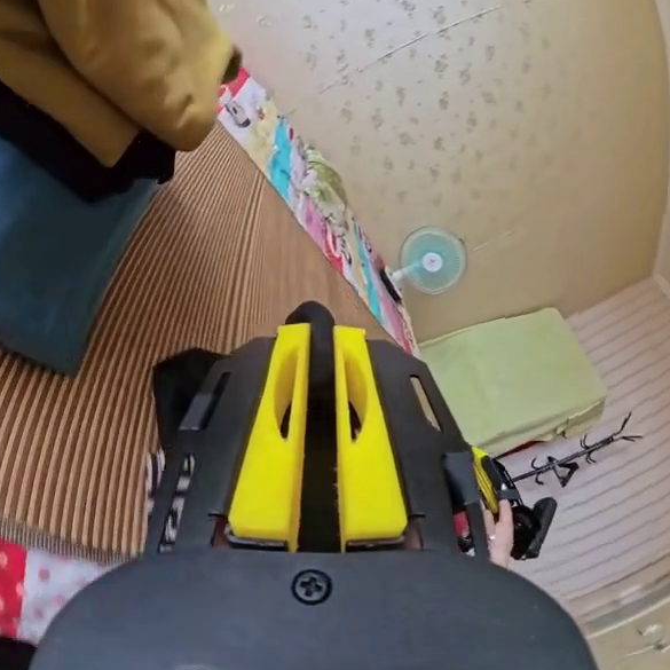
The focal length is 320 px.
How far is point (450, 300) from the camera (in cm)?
291.9
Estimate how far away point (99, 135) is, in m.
0.205
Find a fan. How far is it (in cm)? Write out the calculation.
Pixel: (431, 261)
Edge pixels: (399, 251), (464, 270)
Size in the image = sqrt((464 - 399)^2 + (270 - 251)^2) = 68 px
True size: about 47.5 cm
Distance = focal length * true size / size in the image = 320 * 47.5 / 68 = 223.5 cm
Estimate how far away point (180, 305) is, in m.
0.505
